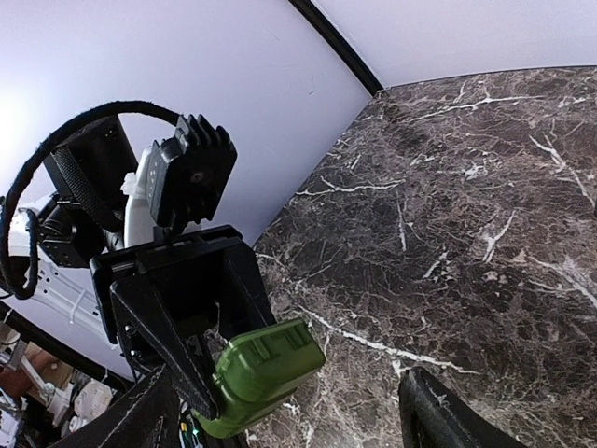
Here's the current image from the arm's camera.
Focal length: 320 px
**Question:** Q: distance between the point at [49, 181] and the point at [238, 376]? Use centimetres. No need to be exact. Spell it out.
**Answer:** Sixty-five centimetres

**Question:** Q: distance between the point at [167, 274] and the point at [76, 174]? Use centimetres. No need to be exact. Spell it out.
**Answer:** Ten centimetres

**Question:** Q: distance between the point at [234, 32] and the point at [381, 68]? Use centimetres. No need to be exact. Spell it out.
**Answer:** Thirty-seven centimetres

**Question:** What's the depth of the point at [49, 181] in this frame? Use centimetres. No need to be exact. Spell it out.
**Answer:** Fifty-four centimetres

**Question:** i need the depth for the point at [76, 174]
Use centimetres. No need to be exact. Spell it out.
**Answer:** Eighteen centimetres

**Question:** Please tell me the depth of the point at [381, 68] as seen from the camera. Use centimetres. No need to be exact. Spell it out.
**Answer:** Seventy-one centimetres

